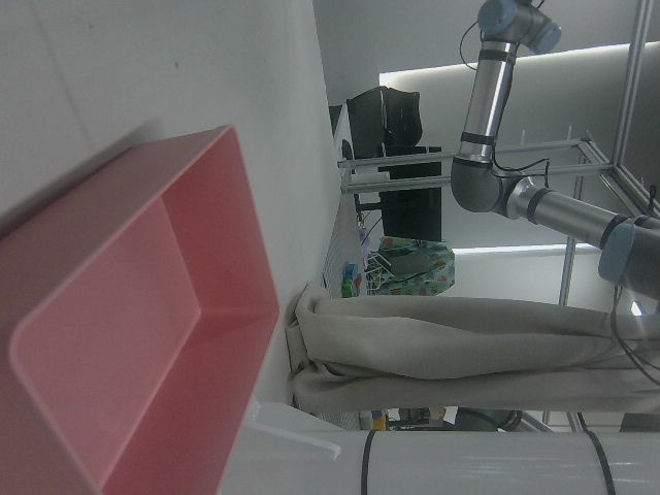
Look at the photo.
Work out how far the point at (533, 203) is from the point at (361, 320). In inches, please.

about 19.9 in

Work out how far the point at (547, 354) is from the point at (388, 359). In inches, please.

about 10.5 in

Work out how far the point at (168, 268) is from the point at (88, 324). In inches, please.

about 5.3 in

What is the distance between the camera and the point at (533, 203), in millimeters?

about 1078 mm

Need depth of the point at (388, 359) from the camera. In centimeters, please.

about 84.3 cm

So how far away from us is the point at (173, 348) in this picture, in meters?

about 0.517 m

